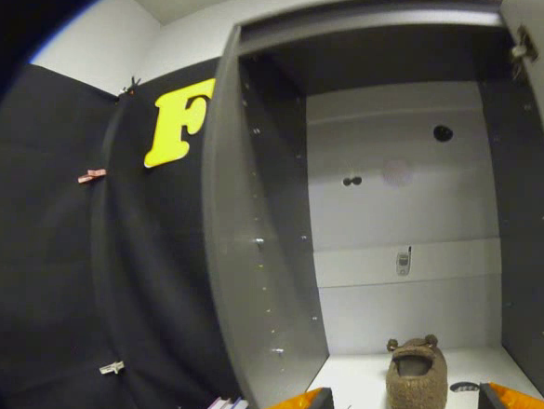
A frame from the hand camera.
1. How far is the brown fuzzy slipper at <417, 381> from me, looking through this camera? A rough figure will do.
I'd estimate 0.24 m.
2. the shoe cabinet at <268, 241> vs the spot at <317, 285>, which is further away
It's the spot at <317, 285>.
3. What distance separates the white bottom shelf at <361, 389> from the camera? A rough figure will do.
0.36 m from the camera.
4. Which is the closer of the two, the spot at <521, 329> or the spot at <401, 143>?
The spot at <521, 329> is in front.
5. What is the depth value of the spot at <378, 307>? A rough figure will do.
Its depth is about 0.49 m.
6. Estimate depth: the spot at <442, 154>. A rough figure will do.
0.47 m.
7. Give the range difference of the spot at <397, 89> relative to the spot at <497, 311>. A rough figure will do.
0.13 m farther.
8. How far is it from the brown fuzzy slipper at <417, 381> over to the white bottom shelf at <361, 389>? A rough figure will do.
About 0.16 m apart.
